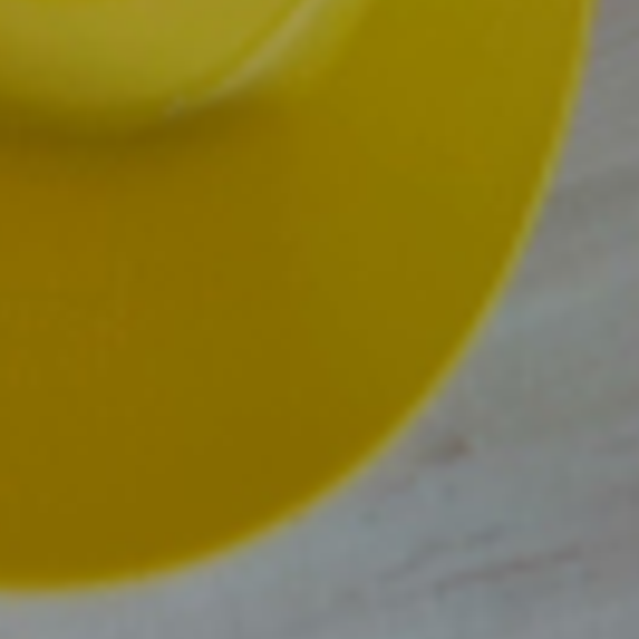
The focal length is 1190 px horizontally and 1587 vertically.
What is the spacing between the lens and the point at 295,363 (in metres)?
0.142

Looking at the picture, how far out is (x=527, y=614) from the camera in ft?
0.725

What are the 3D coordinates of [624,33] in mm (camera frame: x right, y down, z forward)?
(42, -30, 164)

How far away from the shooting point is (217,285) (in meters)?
0.149

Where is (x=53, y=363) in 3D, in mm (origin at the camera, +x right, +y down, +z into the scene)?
(-32, 4, 147)

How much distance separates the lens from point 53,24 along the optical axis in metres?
0.152

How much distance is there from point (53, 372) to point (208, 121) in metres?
0.031

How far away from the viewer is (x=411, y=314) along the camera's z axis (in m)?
0.135

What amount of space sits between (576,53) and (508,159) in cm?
1.2

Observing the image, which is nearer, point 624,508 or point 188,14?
point 188,14

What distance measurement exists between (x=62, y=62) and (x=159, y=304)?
0.027 meters

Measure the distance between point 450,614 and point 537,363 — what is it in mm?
46

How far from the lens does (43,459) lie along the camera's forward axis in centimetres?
14.2

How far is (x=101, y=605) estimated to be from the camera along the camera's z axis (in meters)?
0.212

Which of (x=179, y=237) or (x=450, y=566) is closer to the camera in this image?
(x=179, y=237)

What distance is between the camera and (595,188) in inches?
6.95

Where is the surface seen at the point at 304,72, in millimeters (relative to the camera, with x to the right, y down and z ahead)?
(-2, -24, 151)

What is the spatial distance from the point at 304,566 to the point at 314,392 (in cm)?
7.7

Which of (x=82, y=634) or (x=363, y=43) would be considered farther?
(x=82, y=634)

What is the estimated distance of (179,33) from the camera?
15.3 centimetres
